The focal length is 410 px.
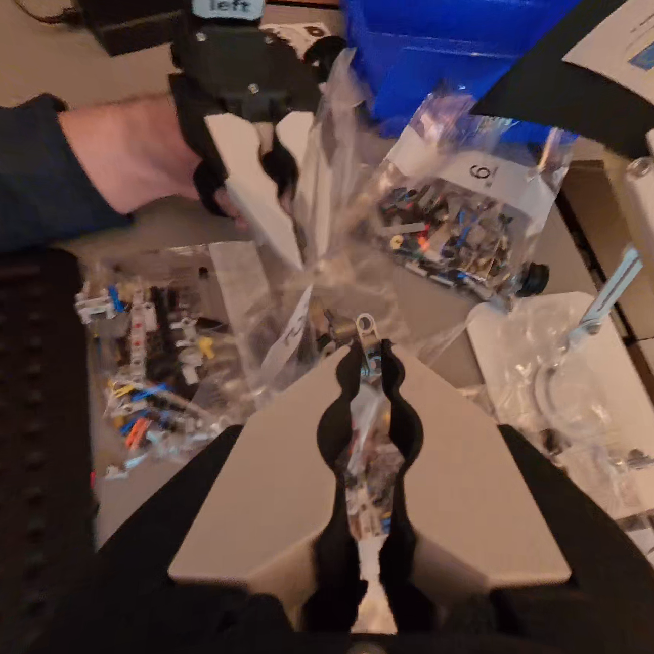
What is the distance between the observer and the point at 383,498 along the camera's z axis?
0.295 metres

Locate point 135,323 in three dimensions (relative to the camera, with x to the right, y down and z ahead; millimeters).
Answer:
(-148, 2, 346)

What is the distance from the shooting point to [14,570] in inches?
9.86

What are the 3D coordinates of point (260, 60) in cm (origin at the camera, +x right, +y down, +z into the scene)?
(-3.7, -15.8, 28.1)

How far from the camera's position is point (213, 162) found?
9.83 inches

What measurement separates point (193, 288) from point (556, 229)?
402 millimetres

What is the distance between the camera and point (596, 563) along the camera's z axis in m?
0.056

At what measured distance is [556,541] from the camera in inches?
2.37

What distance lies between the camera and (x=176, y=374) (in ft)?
1.104

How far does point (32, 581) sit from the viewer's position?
0.814ft

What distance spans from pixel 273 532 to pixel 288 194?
241mm

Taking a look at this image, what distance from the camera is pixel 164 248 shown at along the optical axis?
39.9 cm

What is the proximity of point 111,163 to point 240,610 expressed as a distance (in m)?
0.349

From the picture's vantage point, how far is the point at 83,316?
1.100 feet

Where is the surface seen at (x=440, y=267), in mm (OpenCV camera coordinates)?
(116, -56, 407)

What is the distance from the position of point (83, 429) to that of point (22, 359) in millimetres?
66
